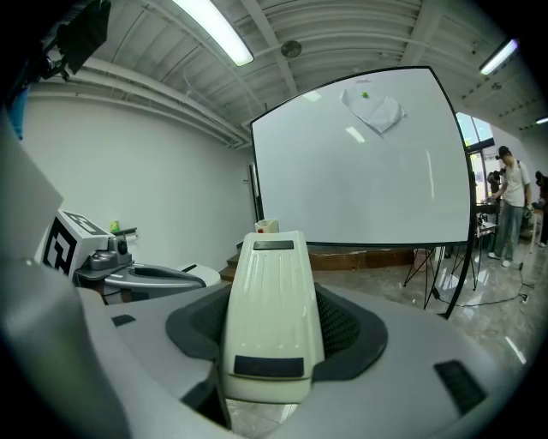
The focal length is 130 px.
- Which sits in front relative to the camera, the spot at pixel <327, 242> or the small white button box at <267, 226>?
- Pretty sure it's the spot at pixel <327, 242>.
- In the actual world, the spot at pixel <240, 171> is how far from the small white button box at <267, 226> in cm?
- 264.9 centimeters or so.
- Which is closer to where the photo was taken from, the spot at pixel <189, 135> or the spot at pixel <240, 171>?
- Should be the spot at pixel <189, 135>.
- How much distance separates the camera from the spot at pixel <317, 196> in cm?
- About 67.2 centimeters from the camera.
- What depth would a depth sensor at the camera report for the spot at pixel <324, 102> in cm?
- The camera is 53.8 centimeters from the spot at pixel <324, 102>.
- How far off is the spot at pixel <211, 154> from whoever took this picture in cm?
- I'd say 217.8 centimeters.
